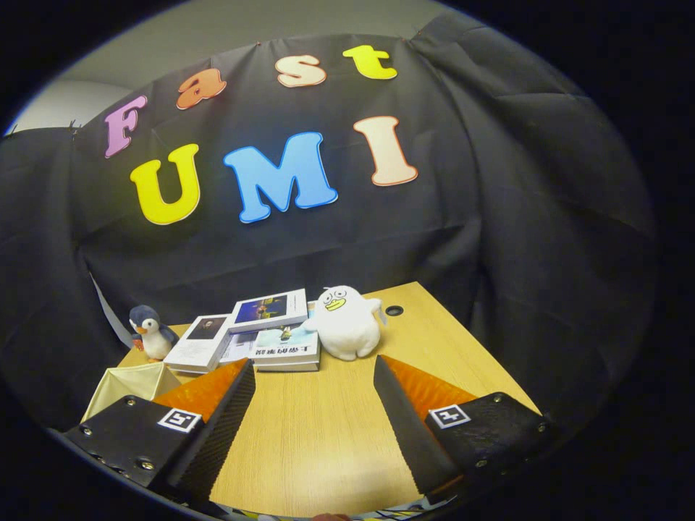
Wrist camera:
estimated 3D distance, the wooden table at pixel <321, 433> to the cream-coloured open box at pixel <129, 383> - 45.6 cm
depth at the black cloth wall at pixel <494, 217> - 76.9 cm
the cream-coloured open box at pixel <129, 383> range from camera - 29.1 cm
